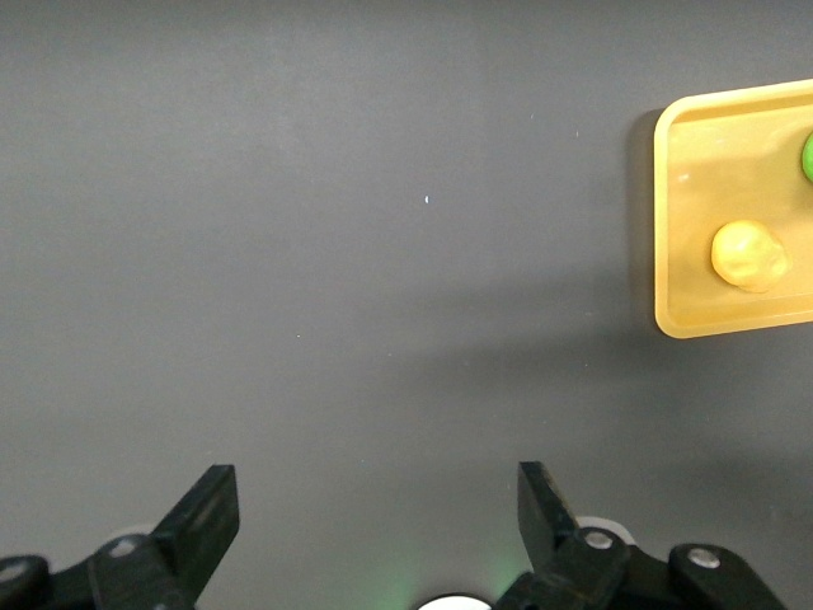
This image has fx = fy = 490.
Q1. Looking at a transparency of this image from its reverse side, is the potato to the left or right?
(a) right
(b) left
A1. (b)

Q2. If every pixel's x were replaced by width minus x, which side would the potato land on, left or right?
(a) left
(b) right
A2. (a)

